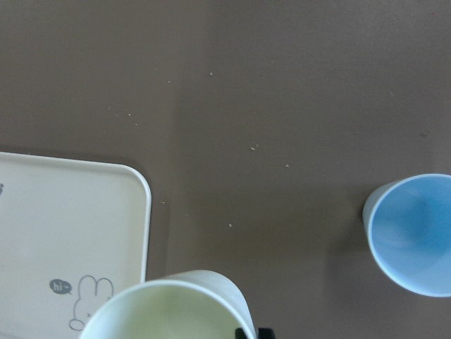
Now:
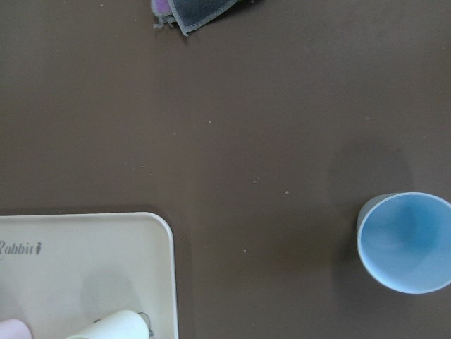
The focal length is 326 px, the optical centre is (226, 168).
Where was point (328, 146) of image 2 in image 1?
[344, 118]
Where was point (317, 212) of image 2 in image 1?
[319, 193]
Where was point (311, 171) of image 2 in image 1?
[320, 144]
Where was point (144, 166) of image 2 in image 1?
[130, 114]
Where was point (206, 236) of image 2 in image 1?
[189, 203]
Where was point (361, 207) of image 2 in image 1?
[370, 194]
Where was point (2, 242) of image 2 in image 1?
out of view
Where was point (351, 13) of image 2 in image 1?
out of view
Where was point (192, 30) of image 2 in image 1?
out of view
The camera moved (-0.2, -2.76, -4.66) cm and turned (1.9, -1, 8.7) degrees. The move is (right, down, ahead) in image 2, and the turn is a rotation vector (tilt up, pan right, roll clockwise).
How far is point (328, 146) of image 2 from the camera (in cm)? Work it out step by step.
Same point in image 1: (344, 118)
Lens distortion: small
Corrected for the turn = (344, 118) rotated by (-1.9, 1, -8.7) degrees = (342, 111)
Shift in y = 111 − 146 = -35 px
Pixels from centre = 111 − 168 = -57 px
Depth = (focal length × move down − pixels from centre × move ahead) ÷ shift = (326 × (-2.76) − (-57) × (-4.66)) ÷ (-35) = (-899.76 − 265.62) ÷ (-35) = -1165.38 ÷ (-35) = 33.3 cm
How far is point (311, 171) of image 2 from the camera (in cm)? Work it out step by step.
Same point in image 1: (320, 144)
Lens distortion: small
Corrected for the turn = (320, 144) rotated by (-1.9, 1, -8.7) degrees = (322, 140)
Shift in y = 140 − 171 = -31 px
Pixels from centre = 140 − 168 = -28 px
Depth = (focal length × move down − pixels from centre × move ahead) ÷ shift = (326 × (-2.76) − (-28) × (-4.66)) ÷ (-31) = (-899.76 − 130.48) ÷ (-31) = -1030.24 ÷ (-31) = 33.2 cm
